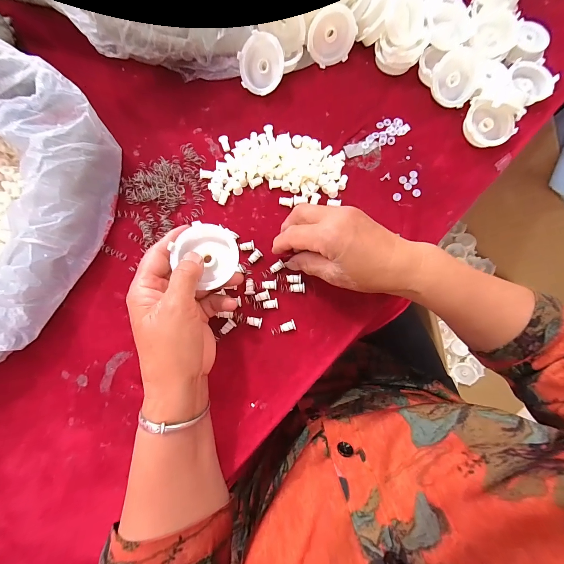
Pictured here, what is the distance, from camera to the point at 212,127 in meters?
0.33

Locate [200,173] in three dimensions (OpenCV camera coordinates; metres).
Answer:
(-0.095, -0.127, 0.311)

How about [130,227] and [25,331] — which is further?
[130,227]

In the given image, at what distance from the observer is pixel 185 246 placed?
9.44 inches

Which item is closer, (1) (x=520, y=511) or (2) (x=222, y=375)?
(1) (x=520, y=511)

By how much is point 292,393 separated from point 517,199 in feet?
2.43

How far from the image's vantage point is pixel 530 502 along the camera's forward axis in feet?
0.46

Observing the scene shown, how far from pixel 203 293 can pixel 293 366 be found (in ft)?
0.39

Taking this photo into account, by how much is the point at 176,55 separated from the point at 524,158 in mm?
725

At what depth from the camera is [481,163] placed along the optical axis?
33.0cm

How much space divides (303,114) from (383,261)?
0.769ft

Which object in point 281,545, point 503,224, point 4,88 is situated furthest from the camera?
point 503,224

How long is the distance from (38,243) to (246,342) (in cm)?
21.1

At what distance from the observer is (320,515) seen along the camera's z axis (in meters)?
0.18

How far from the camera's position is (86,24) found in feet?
0.85

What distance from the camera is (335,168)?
0.32 meters

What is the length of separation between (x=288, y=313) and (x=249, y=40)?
32.4 centimetres

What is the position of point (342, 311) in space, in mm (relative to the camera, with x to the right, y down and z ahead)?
(66, 32, 290)

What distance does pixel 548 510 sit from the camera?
0.448 feet

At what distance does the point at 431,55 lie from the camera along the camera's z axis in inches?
13.30

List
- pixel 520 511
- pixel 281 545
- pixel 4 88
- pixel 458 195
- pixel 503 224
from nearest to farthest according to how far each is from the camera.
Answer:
pixel 520 511 < pixel 281 545 < pixel 4 88 < pixel 458 195 < pixel 503 224

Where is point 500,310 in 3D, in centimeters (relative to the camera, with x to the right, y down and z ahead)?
(19.0, 2.4, 23.1)

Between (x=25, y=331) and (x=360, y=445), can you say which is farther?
(x=25, y=331)
